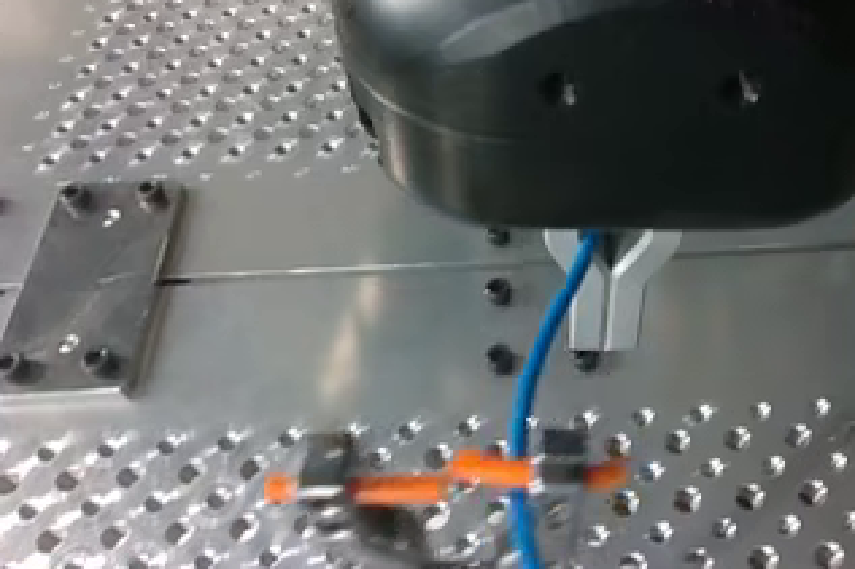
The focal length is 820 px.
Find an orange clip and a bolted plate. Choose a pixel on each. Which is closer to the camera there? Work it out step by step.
Orange clip: at (408, 486), depth ≈ 9.6 cm
Bolted plate: at (84, 289), depth ≈ 31.0 cm
Compare the depths: 9.6 < 31.0
Closer to the camera: orange clip
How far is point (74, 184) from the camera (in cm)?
33.5
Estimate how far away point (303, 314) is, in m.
0.307
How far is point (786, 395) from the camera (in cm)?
28.5
